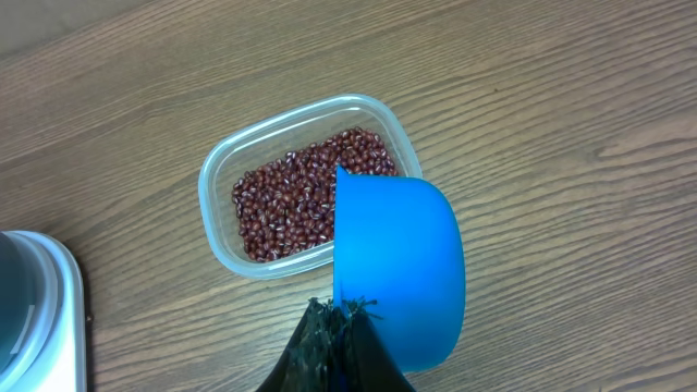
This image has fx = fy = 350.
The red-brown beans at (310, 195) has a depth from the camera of 27 centimetres.
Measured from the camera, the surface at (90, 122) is 38 centimetres away.
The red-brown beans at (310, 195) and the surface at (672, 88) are 34 centimetres apart.
